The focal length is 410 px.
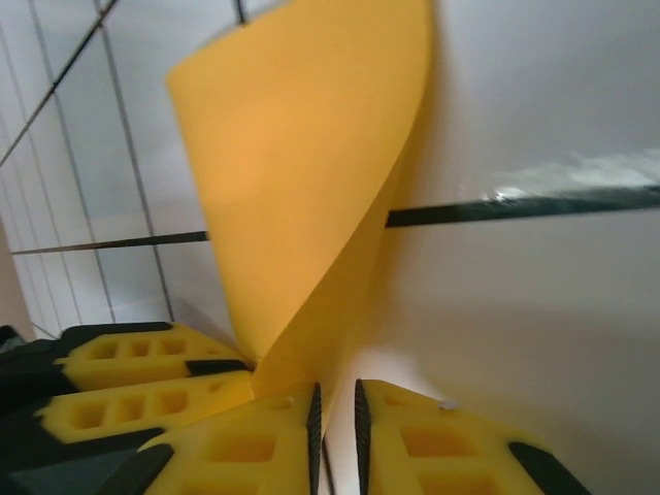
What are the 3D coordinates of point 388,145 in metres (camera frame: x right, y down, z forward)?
(0.012, -0.022, 0.085)

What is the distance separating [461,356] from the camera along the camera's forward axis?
0.088 m

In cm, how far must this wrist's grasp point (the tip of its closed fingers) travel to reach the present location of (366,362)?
1.8

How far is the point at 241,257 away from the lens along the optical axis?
0.135m

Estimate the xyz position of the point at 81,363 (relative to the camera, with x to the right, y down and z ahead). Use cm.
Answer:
(-8.5, 3.8, 13.8)

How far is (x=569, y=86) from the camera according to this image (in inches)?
2.47

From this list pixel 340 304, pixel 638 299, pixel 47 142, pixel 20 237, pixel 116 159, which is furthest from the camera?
pixel 20 237

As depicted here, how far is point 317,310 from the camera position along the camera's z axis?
0.098 metres

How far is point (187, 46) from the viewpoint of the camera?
135 mm

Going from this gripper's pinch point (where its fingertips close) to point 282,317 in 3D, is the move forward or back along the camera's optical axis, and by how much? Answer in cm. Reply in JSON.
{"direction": "forward", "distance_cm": 3.4}

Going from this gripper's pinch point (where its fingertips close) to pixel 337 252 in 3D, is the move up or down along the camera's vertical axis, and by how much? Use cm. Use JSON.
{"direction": "up", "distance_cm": 3.4}

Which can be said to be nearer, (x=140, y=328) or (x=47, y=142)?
(x=140, y=328)

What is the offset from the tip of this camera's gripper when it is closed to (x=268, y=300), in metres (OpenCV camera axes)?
(-0.022, -0.019, 0.038)

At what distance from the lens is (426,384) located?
0.317 ft

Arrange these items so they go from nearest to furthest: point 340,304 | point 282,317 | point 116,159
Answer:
point 340,304 → point 282,317 → point 116,159

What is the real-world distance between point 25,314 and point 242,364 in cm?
59.5

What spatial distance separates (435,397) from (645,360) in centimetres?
4.4

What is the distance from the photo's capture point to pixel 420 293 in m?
0.092

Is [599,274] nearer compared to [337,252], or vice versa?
[599,274]

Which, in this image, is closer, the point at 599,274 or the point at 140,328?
the point at 599,274

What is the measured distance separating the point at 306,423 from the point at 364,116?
0.062m

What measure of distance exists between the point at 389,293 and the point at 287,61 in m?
0.061

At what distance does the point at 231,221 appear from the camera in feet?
0.443

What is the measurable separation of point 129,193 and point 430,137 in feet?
0.555

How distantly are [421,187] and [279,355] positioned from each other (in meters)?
0.054

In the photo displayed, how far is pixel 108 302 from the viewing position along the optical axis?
0.885 feet

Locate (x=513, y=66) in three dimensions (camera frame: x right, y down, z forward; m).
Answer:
(0.031, -0.031, 0.068)
